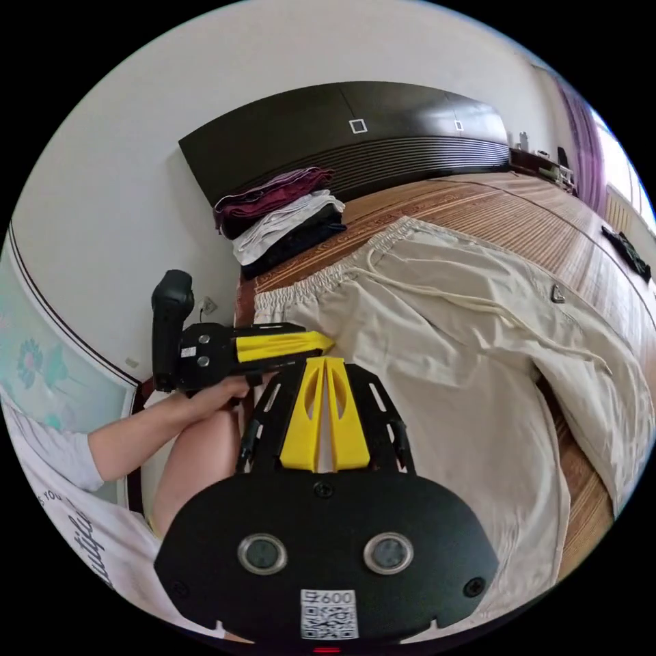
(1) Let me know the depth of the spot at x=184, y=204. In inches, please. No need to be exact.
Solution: 26
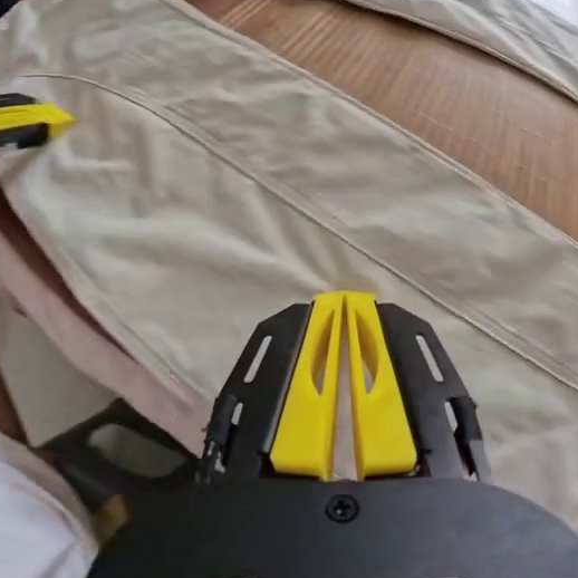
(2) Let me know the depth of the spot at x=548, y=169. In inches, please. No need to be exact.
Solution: 8
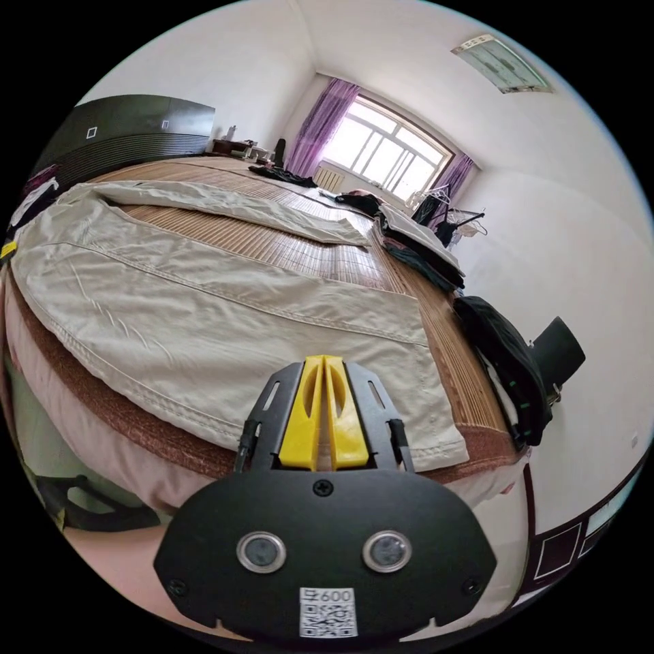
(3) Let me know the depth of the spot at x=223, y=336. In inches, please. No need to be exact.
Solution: 7
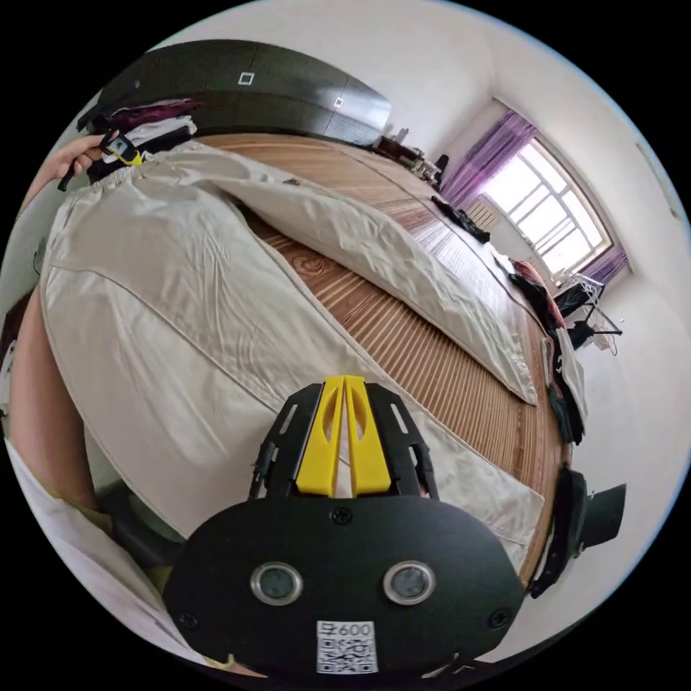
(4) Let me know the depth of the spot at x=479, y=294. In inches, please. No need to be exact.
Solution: 24
